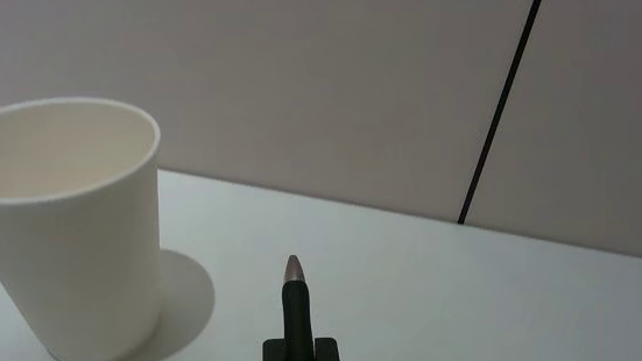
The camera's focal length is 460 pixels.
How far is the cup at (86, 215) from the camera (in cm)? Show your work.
True span ≈ 12.7 cm
Opposite edges: (9, 106), (158, 317)
Span in the image = √((158 − 9)² + (317 − 106)²) = 258 px
Distance = focal length × true span ÷ span in the image = 460 × 12.7 ÷ 258 = 22.6 cm
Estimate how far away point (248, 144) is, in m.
0.346
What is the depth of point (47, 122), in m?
0.211
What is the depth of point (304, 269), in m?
0.309
